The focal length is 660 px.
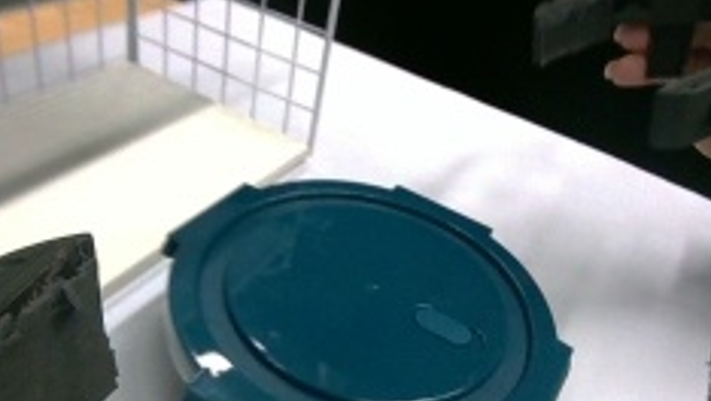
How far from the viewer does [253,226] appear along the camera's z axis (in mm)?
267

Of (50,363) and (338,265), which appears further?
(338,265)

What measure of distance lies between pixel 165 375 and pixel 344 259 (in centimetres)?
9.6

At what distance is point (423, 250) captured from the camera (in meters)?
0.273

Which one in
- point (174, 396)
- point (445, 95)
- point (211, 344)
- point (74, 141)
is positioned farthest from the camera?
point (445, 95)

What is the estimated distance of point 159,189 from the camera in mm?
361

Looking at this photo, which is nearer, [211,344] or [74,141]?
[211,344]

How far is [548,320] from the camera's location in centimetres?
25.6

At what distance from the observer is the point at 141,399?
268 mm

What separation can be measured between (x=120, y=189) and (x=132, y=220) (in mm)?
26

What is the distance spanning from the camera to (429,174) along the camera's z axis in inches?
18.17

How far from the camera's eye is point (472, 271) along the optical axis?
0.268m

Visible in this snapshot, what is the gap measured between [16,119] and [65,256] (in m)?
0.351

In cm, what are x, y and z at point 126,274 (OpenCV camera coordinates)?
(-10.8, 3.5, 30.9)

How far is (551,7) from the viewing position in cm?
29.3

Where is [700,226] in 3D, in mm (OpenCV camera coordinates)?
(252, 19, 478)

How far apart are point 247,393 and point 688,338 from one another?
28.2 cm

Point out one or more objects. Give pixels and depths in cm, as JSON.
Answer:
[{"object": "container", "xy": [363, 317], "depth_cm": 23.3}]
